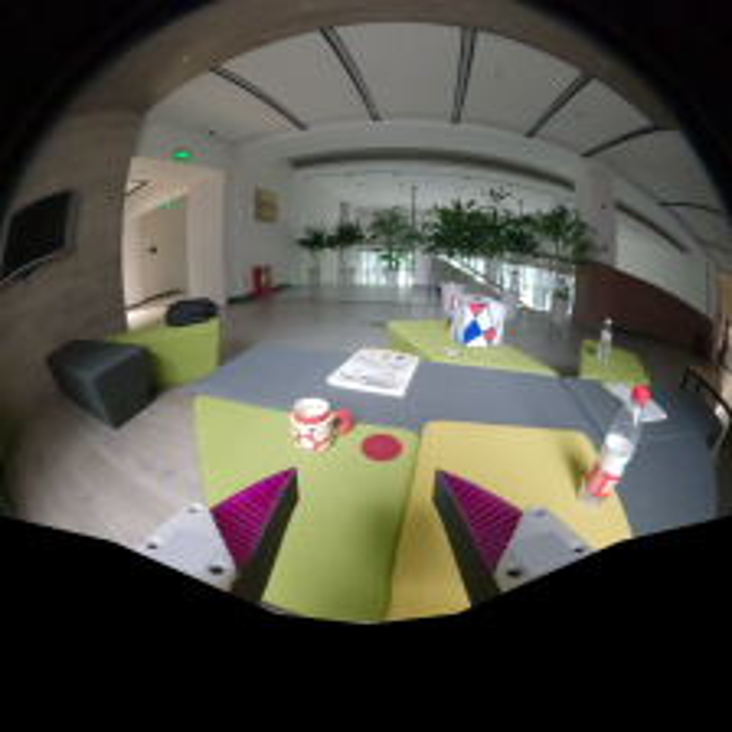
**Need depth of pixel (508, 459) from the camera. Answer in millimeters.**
501 mm.

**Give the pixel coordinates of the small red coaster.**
(380, 446)

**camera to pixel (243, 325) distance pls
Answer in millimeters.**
3246 mm.

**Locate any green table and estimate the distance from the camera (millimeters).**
(361, 524), 411 mm

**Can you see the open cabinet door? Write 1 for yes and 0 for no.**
0

